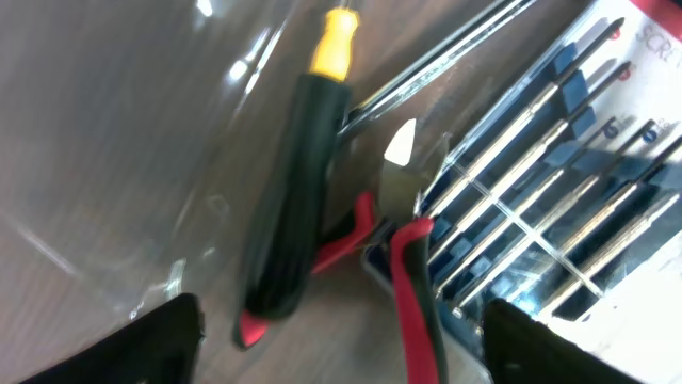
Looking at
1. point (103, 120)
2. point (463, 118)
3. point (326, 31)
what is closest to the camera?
point (326, 31)

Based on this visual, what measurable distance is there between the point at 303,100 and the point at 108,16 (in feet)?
0.34

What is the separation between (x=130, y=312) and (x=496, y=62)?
0.599 feet

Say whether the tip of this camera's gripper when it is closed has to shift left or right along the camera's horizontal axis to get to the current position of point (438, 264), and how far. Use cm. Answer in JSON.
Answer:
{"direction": "right", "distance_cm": 3.6}

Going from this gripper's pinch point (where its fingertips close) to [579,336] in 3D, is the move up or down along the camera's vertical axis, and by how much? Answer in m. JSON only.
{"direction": "down", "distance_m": 0.018}

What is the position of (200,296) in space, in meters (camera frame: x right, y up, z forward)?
(-0.061, -0.044, 0.148)

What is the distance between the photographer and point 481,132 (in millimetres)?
122

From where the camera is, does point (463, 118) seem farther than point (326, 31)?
Yes

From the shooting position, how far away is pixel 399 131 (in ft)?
0.42

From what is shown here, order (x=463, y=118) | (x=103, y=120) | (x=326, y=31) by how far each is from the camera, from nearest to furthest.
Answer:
(x=326, y=31), (x=463, y=118), (x=103, y=120)

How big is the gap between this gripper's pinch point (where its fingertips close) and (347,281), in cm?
4.3

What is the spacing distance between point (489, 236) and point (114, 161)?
0.508ft

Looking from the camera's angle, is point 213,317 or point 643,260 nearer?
point 643,260

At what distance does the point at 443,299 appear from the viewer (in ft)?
0.41

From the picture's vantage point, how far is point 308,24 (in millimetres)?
130

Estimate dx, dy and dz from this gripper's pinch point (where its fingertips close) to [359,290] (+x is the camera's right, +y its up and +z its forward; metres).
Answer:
(0.007, -0.005, 0.043)

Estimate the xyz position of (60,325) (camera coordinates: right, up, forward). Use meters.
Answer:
(-0.133, -0.063, 0.161)

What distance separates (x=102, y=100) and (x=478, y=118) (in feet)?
0.50

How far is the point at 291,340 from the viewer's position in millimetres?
144

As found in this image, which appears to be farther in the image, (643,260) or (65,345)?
(65,345)

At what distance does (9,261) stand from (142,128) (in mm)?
96

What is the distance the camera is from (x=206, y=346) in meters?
0.15

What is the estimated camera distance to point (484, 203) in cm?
12.2

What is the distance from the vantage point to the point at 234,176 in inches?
5.51

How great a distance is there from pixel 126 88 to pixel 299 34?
0.08m

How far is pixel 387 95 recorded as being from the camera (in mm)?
128

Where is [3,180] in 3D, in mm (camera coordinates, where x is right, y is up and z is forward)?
(-156, 5, 157)
